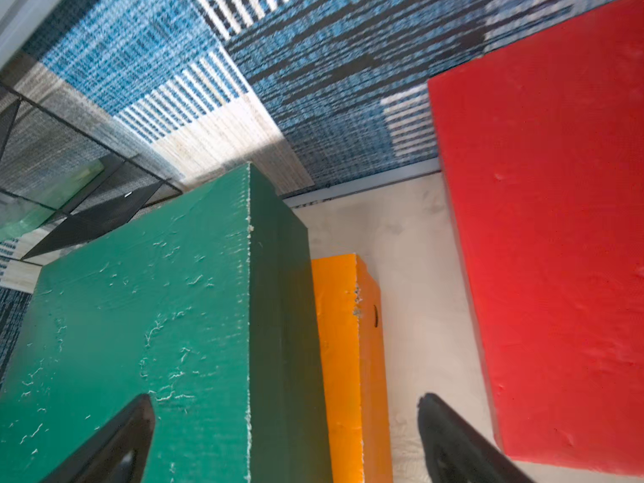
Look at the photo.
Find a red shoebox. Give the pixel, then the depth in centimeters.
(x=580, y=263), 20 centimeters

